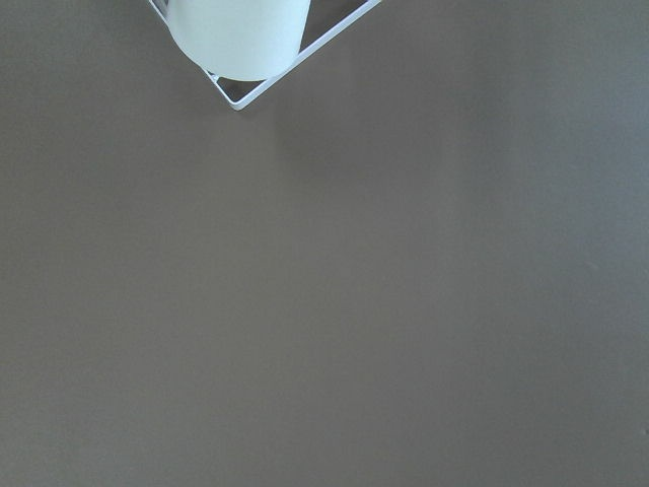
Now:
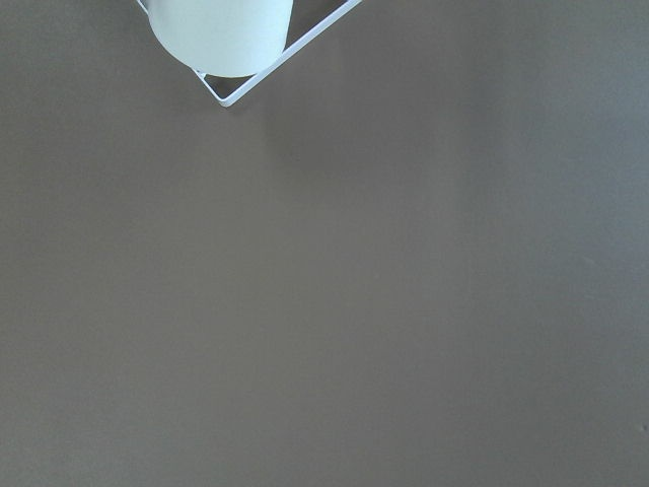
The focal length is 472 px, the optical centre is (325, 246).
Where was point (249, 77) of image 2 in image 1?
[262, 81]
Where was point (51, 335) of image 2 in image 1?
[61, 333]
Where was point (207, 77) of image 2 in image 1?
[220, 80]
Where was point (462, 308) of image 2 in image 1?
[468, 311]
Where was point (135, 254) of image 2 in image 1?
[146, 253]
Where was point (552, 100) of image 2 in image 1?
[557, 108]
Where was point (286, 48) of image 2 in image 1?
[299, 53]
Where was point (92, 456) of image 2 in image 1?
[100, 454]
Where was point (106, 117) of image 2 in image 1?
[120, 118]
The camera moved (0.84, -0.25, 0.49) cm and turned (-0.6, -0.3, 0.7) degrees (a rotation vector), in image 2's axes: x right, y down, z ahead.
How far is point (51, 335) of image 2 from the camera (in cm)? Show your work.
Same point in image 1: (61, 333)
Lens distortion: small
With the camera's turn undone = (61, 333) rotated by (0.6, 0.3, -0.7) degrees = (66, 331)
Disparity in x = 66 - 51 = 15 px
Pixels from centre = 66 - 325 = -259 px
Depth = (focal length * move right - pixels from centre * move ahead) / disparity = (472 * 0.84 - (-259) * 0.49) / 15 = (396.48 - (-126.91)) / 15 = 523.39 / 15 = 34.9 cm
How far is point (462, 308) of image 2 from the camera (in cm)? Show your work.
Same point in image 1: (468, 311)
Lens distortion: small
With the camera's turn undone = (468, 311) rotated by (0.6, 0.3, -0.7) degrees = (471, 304)
Disparity in x = 471 - 462 = 9 px, too small to triangulate
Depth ~ 36.1 cm
